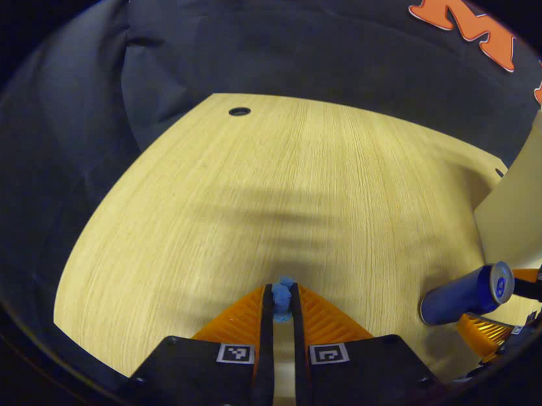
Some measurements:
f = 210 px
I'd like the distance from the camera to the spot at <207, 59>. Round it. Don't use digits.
thirty-seven centimetres
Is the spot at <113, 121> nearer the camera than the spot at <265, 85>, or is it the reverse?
the spot at <113, 121>
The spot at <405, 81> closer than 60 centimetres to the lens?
yes
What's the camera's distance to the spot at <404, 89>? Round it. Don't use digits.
thirty-six centimetres
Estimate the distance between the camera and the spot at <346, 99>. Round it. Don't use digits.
forty-five centimetres
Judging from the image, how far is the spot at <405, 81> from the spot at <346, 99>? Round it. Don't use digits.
seventeen centimetres
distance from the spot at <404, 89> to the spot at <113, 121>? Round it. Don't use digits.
sixty-nine centimetres
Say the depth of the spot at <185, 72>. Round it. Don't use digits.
thirty-nine centimetres
